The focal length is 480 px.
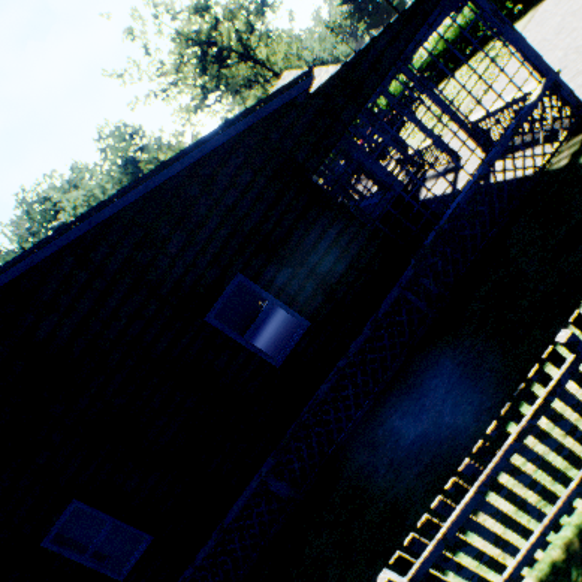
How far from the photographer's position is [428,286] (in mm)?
9049

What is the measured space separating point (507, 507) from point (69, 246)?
762cm

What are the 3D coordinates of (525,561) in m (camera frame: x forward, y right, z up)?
(3.80, 2.09, -2.41)

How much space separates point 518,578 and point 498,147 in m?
7.45

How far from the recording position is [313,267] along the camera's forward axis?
8.86 m

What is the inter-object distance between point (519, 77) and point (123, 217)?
1312 cm

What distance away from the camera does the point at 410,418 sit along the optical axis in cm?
758

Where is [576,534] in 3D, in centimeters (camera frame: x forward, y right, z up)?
(374, 253, -216)

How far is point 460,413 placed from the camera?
644 centimetres

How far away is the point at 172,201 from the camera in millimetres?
8578

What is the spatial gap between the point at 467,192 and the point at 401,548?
6309 mm

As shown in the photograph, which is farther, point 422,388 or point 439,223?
point 439,223

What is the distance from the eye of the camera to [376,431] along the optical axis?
836 centimetres

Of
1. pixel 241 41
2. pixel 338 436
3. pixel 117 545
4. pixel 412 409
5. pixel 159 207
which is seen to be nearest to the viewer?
pixel 412 409

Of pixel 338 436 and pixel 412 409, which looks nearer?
pixel 412 409

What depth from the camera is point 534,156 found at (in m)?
9.04

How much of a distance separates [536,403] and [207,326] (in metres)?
6.22

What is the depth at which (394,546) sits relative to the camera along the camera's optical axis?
19.3 ft

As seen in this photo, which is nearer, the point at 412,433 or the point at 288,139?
the point at 412,433

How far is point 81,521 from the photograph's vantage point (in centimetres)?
1297

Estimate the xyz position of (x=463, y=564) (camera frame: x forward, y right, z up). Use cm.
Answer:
(379, 150, -238)

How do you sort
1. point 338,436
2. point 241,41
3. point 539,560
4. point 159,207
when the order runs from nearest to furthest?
1. point 539,560
2. point 159,207
3. point 338,436
4. point 241,41

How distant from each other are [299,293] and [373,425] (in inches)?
110
